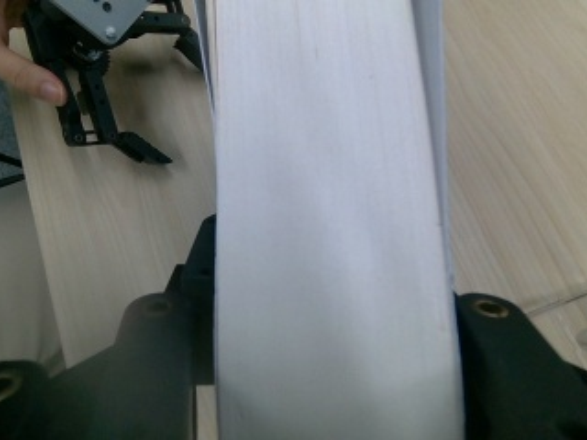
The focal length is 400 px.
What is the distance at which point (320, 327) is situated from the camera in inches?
2.83

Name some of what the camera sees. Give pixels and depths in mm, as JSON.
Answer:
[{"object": "light wooden table", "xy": [543, 138], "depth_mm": 333}]

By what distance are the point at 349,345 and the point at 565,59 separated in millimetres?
392

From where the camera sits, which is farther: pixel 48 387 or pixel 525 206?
pixel 525 206

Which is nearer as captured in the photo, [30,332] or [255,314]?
[255,314]

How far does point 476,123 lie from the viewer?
13.13 inches

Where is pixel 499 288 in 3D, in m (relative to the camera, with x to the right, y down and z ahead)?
(0.148, 0.050, 0.299)

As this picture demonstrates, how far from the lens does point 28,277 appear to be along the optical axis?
0.364 metres

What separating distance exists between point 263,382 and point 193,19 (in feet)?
1.199

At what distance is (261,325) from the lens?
0.234 feet

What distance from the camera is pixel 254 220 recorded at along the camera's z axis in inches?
2.99

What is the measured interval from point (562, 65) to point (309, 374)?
15.48 inches

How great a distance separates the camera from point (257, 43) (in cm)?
8.5

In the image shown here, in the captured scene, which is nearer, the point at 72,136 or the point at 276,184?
the point at 276,184

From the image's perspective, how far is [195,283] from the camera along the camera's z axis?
0.084m

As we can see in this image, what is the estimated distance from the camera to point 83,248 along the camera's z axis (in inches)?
11.46

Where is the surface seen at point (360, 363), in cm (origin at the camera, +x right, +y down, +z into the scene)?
(1.2, 2.5, 7.1)

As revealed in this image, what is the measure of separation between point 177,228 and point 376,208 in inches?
9.68
